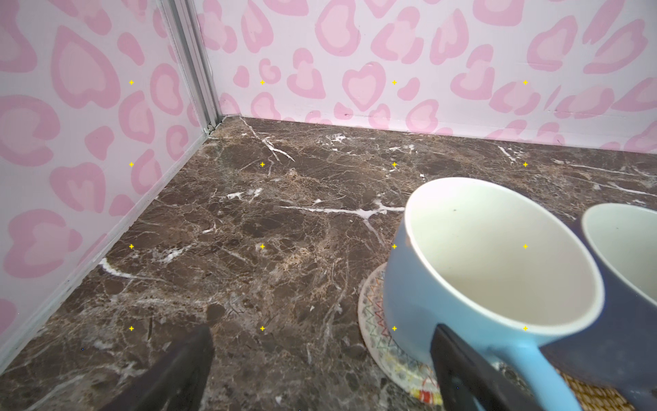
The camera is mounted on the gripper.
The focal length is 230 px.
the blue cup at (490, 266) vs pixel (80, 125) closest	the blue cup at (490, 266)
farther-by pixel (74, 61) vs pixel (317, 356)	0.073 m
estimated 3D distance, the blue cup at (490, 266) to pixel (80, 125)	0.412 m
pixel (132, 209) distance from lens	0.333 m
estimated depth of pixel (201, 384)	0.084 m
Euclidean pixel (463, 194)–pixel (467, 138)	0.324 m
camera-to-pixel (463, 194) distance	0.141 m
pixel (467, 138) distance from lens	0.399 m
